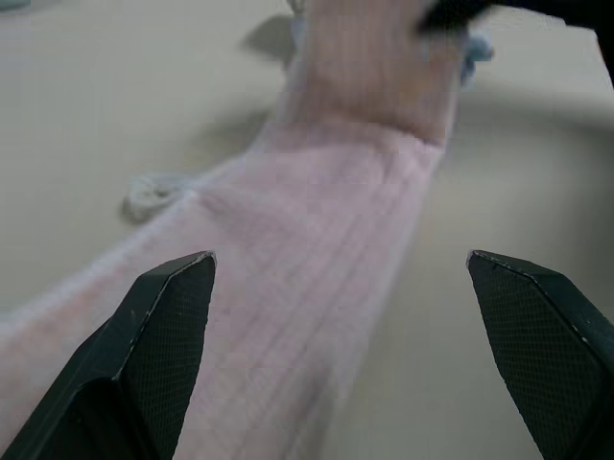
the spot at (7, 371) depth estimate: 12.8 cm
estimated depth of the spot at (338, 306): 15.8 cm
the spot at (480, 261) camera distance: 9.5 cm
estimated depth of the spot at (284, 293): 16.0 cm
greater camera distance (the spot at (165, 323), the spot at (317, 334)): the spot at (317, 334)
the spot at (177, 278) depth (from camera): 7.7 cm
